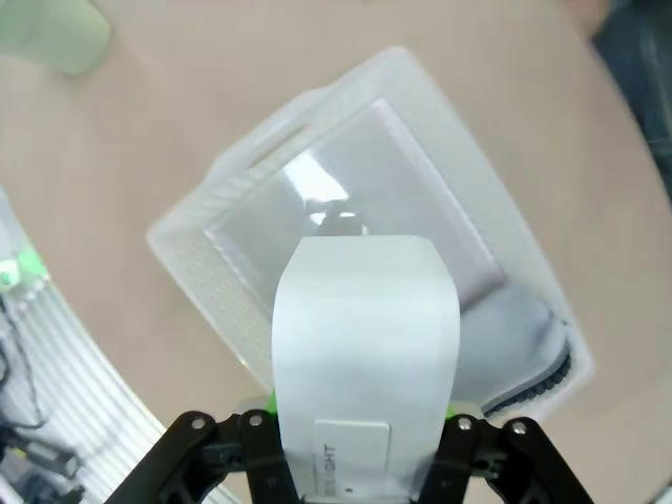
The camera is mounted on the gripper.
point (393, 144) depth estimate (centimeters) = 30.3
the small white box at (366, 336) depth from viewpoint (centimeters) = 8.3
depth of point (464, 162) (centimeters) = 24.6
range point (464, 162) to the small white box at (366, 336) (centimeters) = 20.0
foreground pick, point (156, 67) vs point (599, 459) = point (156, 67)
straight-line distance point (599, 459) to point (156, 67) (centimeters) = 65.8
